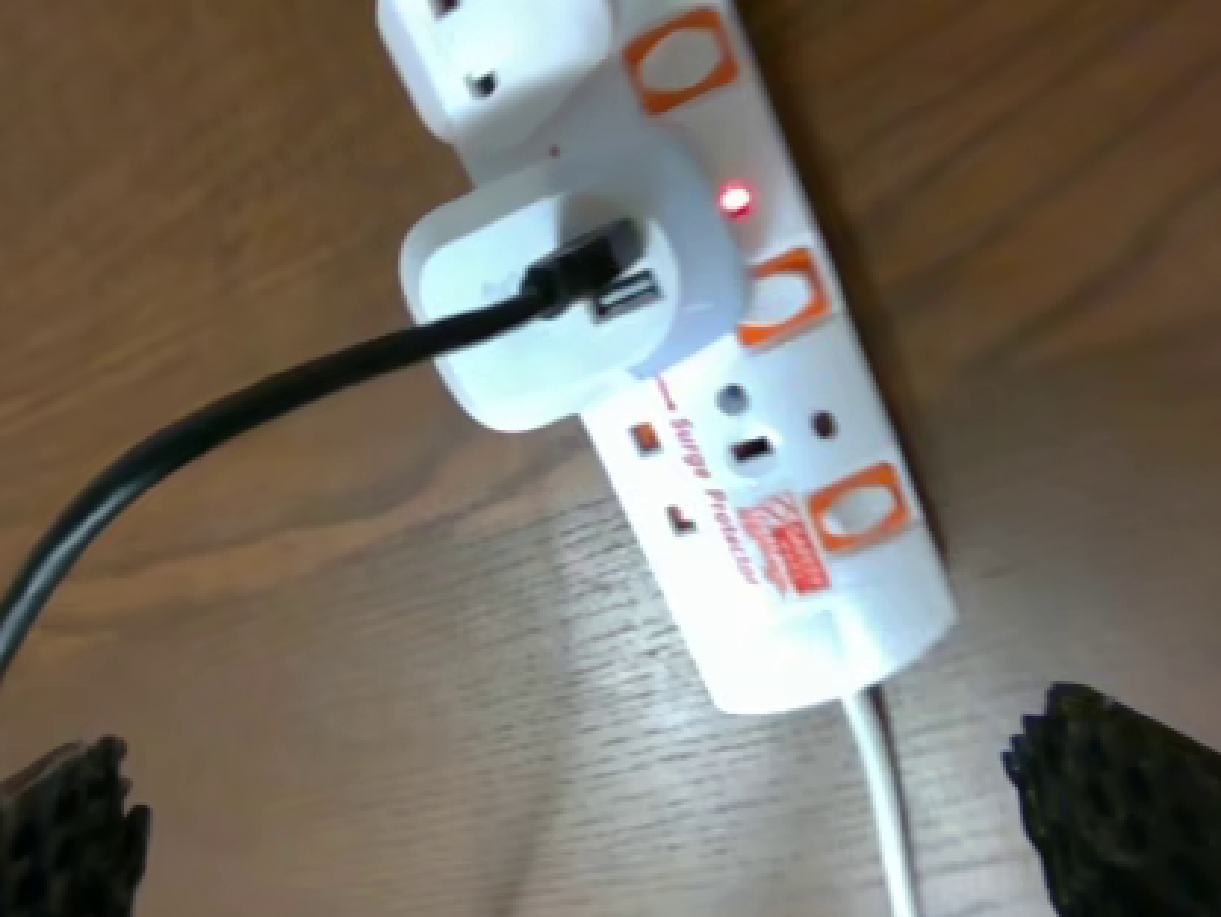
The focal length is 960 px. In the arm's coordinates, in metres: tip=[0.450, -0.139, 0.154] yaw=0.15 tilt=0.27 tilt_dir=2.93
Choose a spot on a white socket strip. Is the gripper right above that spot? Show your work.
White socket strip: at (579, 51)
Where the gripper would land: (694, 405)
Offset right in the image: about -0.027 m
Offset up in the image: about 0.076 m
Image right, in the arm's axes = (cos(yaw), sin(yaw)) = (cos(0.15), sin(0.15)) = (0.989, 0.149)
Image up, in the arm's axes = (-sin(yaw), cos(yaw)) = (-0.149, 0.989)
Move = offset right * image right + offset up * image up = -0.027 * (0.989, 0.149) + 0.076 * (-0.149, 0.989) = (-0.038, 0.071) m
New position = tip + move = (0.450, -0.139) + (-0.038, 0.071) = (0.412, -0.068) m
Length of the move = sqrt((-0.038)^2 + 0.071^2) = 0.081 m
Lined up (within 0.02 m)? 0.081 >= 0.02, so no
